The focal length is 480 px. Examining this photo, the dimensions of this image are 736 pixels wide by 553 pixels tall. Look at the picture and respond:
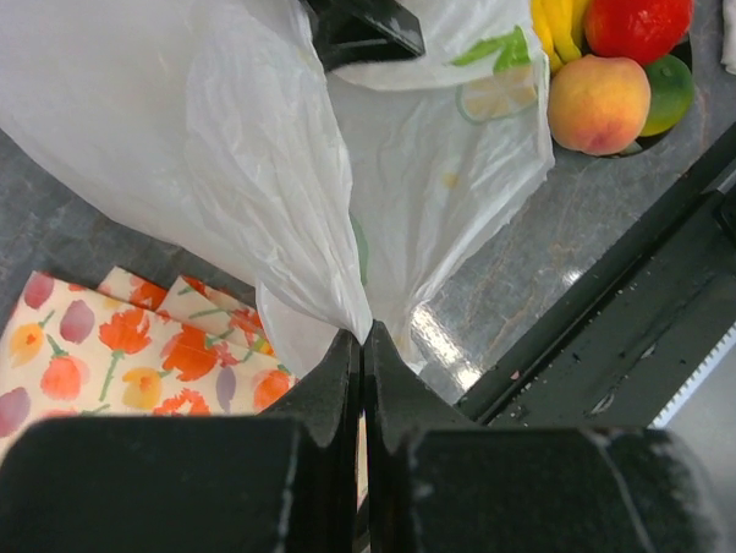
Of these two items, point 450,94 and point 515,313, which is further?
point 515,313

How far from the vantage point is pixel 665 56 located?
16.32 inches

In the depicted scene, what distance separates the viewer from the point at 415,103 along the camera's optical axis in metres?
0.343

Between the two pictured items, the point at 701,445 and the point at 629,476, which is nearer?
the point at 629,476

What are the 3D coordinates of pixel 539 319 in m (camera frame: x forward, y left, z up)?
(0.439, -0.158, -0.040)

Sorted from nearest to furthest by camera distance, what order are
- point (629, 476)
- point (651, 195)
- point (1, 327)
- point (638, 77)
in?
1. point (629, 476)
2. point (1, 327)
3. point (638, 77)
4. point (651, 195)

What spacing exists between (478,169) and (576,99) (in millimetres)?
118

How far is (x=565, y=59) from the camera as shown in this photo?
1.299 feet

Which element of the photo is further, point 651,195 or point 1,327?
point 651,195

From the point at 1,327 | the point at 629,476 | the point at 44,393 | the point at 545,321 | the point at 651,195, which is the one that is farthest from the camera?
the point at 651,195

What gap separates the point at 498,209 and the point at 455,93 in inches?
3.32

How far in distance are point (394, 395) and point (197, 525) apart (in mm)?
62

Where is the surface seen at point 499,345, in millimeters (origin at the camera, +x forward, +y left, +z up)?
(422, -116, -61)

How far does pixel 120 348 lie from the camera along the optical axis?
12.80 inches

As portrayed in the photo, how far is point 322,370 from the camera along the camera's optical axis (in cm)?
10.3

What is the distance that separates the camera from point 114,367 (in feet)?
1.057

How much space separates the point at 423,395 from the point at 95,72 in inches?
12.71

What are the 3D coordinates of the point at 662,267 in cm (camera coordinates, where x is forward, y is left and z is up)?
(47.2, -29.2, 0.9)

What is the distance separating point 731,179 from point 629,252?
0.517 ft

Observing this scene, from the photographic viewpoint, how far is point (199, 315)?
0.336m

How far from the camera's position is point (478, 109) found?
0.317m

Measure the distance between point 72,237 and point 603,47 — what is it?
0.435 m

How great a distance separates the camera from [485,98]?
313 millimetres
